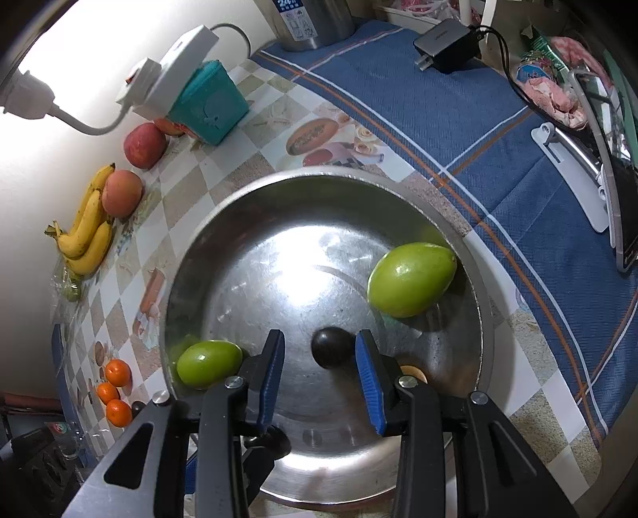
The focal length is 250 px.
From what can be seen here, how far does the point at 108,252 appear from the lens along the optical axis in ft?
0.97

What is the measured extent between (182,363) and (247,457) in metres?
0.09

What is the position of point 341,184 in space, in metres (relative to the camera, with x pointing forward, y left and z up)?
(0.148, -0.015, 0.057)

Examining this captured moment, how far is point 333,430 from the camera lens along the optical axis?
0.475ft

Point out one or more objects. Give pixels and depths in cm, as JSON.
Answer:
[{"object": "stemmed cherry", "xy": [330, 348], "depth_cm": 13.7}, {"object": "blue cloth", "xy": [478, 119], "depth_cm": 15.2}]

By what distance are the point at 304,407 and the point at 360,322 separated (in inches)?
2.86

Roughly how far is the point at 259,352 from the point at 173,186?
23.2 centimetres

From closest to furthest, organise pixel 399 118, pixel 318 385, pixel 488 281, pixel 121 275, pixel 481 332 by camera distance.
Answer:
pixel 481 332 < pixel 488 281 < pixel 318 385 < pixel 399 118 < pixel 121 275

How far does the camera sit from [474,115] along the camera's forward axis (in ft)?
0.51

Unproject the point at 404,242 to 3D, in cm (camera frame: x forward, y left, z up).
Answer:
(14.7, -5.5, 2.0)

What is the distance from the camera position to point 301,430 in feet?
0.50

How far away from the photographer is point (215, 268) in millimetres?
190

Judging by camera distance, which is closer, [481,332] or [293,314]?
[481,332]

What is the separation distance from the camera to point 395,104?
18.0 cm

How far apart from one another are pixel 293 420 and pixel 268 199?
16.3 centimetres

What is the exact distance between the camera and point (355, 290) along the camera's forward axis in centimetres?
16.1

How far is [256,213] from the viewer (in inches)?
6.99

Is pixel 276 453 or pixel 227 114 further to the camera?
pixel 227 114
